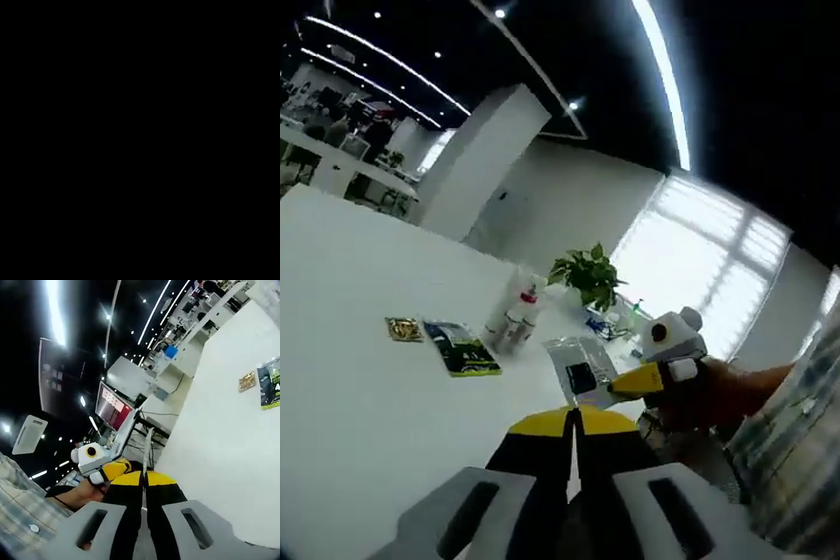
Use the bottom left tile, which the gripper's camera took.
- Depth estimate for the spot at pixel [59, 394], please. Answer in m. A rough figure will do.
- 0.66 m
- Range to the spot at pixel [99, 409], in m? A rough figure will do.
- 0.81 m
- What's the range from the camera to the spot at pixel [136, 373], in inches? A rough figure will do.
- 182 in
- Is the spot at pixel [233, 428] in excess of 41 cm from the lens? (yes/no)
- no
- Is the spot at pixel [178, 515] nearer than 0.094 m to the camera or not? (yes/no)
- yes
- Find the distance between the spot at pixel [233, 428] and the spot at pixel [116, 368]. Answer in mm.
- 4981 mm
